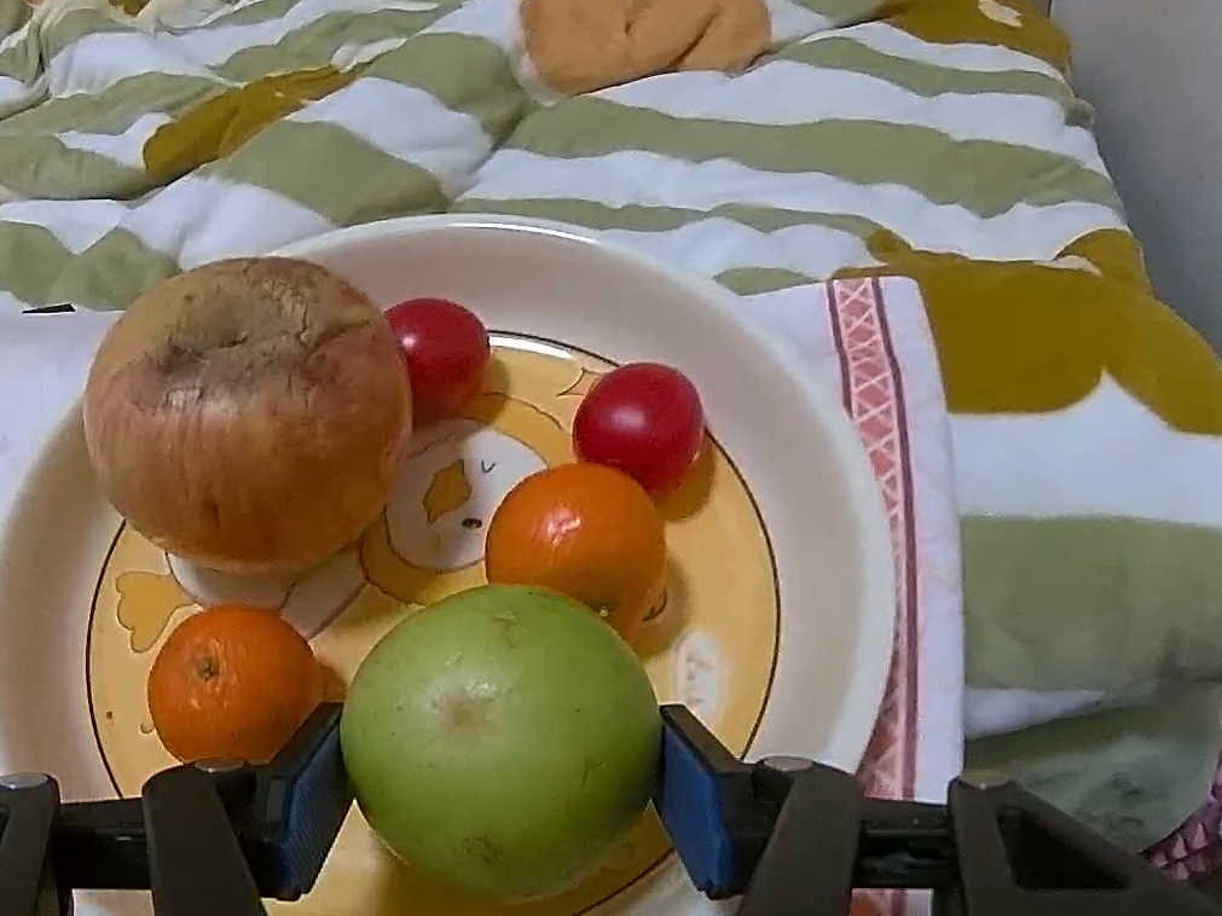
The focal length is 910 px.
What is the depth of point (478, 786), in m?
0.114
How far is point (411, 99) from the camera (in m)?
0.597
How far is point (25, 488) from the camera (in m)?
0.199
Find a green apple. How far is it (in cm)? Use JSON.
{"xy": [499, 723], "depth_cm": 11.6}
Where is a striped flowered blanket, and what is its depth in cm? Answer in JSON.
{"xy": [769, 100], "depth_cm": 62.6}
